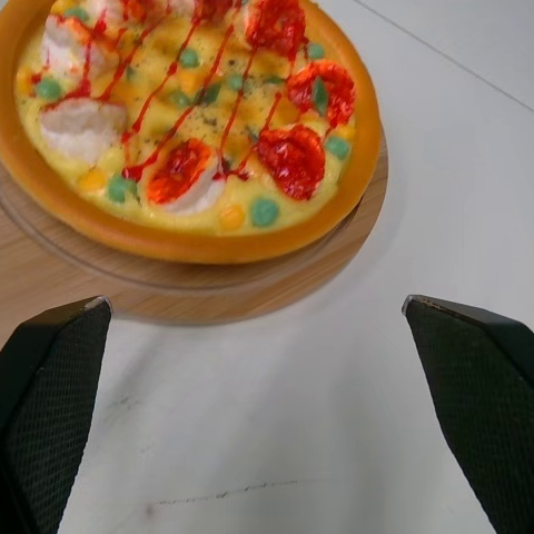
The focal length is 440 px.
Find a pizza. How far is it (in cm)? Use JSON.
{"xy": [201, 117], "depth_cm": 16.3}
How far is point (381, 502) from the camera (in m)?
0.151
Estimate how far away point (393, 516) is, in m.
0.149
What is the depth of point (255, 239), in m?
0.149
